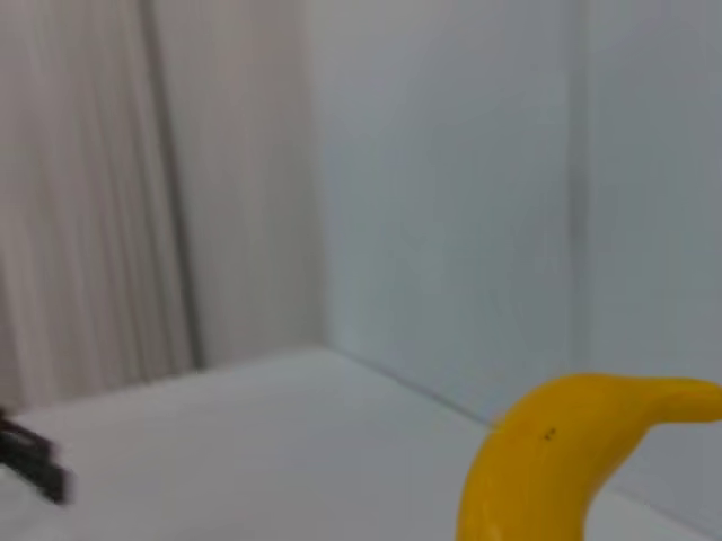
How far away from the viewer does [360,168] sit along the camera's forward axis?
2.468 ft

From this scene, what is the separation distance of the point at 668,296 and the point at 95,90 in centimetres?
136.0

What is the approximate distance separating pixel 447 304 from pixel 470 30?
0.248 meters

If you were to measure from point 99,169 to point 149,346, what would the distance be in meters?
0.432

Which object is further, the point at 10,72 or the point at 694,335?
the point at 10,72

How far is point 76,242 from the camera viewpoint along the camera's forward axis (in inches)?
59.98

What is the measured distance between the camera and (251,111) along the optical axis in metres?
1.279

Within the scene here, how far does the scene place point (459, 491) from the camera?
518mm

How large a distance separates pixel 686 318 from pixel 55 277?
1.410m

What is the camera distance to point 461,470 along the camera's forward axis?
1.797ft

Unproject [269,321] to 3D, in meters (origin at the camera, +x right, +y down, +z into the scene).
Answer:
(-0.203, 0.102, 1.397)

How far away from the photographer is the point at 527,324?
1.868 ft

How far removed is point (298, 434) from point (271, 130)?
73.0 cm

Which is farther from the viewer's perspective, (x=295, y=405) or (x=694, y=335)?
(x=295, y=405)

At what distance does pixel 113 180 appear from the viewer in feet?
5.047

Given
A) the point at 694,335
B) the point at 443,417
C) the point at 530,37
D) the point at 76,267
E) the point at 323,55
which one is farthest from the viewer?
the point at 76,267

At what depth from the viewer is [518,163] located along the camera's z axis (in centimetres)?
55.3

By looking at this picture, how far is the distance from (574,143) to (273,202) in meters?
0.850

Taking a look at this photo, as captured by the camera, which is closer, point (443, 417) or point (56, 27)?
point (443, 417)

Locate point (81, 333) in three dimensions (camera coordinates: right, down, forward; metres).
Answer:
(-0.654, 0.139, 1.571)

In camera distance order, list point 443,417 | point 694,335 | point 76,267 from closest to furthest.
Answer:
1. point 694,335
2. point 443,417
3. point 76,267

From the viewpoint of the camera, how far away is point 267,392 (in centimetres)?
73.3

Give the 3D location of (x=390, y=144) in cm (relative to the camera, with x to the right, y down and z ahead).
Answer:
(2.3, -13.0, 69.7)
